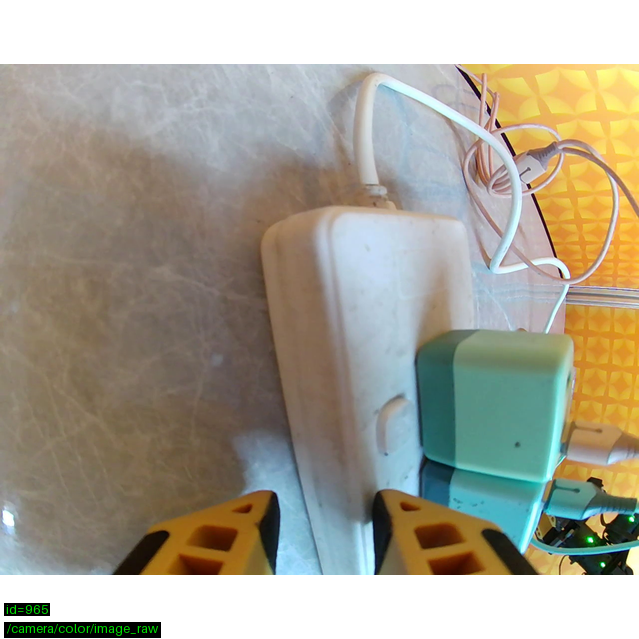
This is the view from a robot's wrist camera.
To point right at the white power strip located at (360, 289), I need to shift 1.6cm right and 5.5cm up.
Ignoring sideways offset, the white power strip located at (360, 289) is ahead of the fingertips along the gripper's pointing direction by 1.4cm.
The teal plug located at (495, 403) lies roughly 6.1cm from the fingertips.
